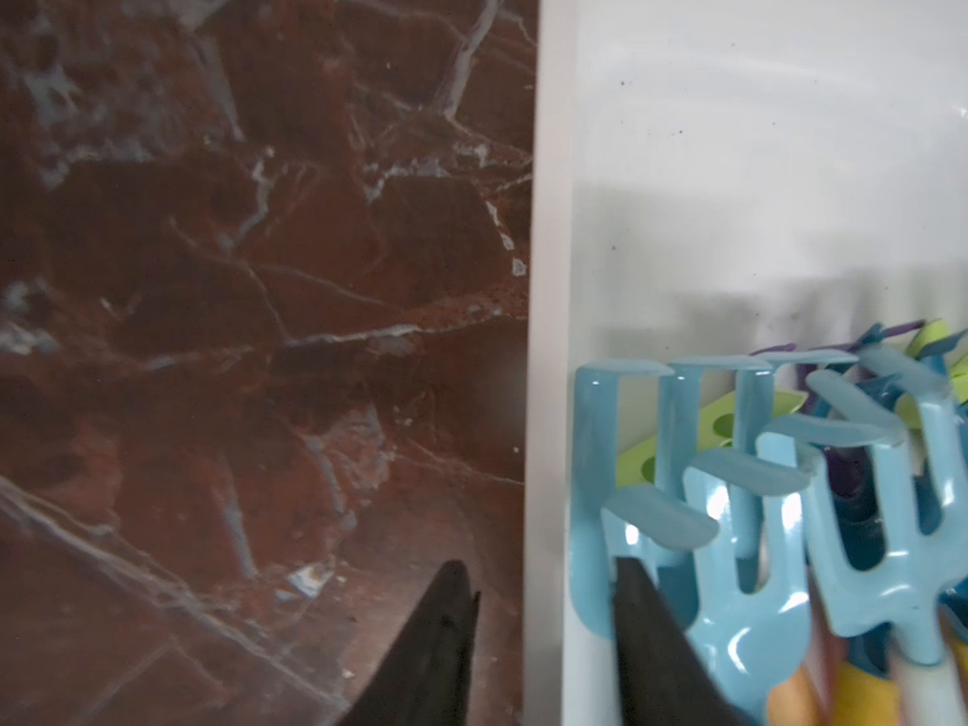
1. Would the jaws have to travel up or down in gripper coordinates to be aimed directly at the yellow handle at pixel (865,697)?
Down
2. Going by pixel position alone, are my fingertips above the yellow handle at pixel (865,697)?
Yes
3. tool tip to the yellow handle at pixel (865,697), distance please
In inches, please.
Roughly 5.5 in
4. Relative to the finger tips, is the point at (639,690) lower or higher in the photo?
Lower
